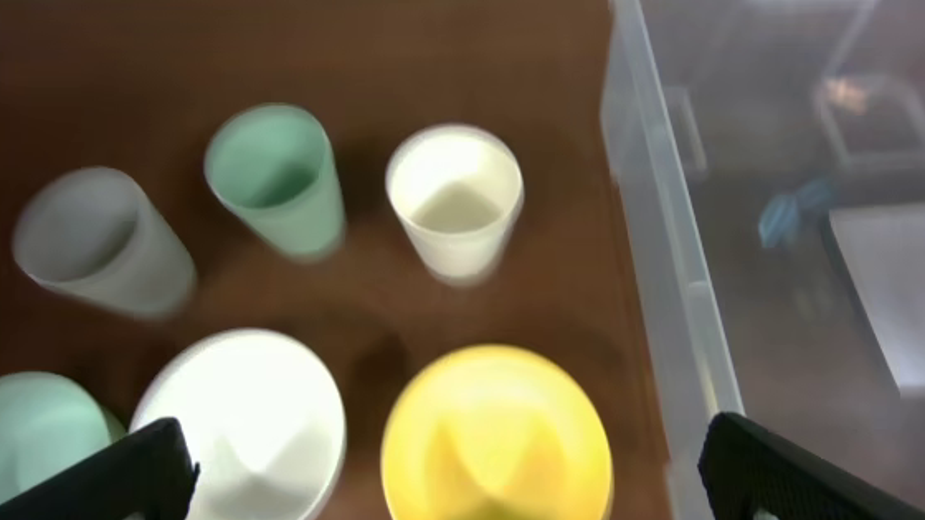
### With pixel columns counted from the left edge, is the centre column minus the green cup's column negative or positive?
positive

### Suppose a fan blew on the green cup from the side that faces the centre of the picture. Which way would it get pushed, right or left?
left

